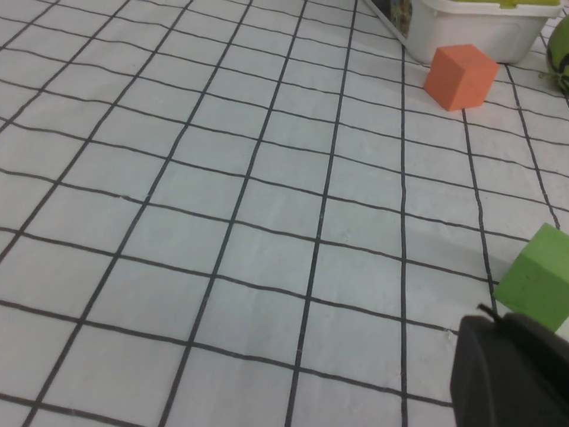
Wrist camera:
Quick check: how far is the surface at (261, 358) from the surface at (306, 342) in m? Approx. 0.023 m
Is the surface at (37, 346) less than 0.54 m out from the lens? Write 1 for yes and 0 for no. 1
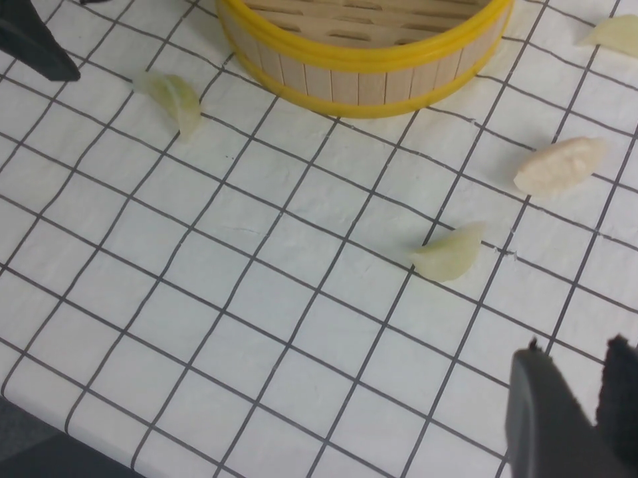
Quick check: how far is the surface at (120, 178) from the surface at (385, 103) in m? Approx. 0.191 m
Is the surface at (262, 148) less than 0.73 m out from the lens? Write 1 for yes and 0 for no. 1
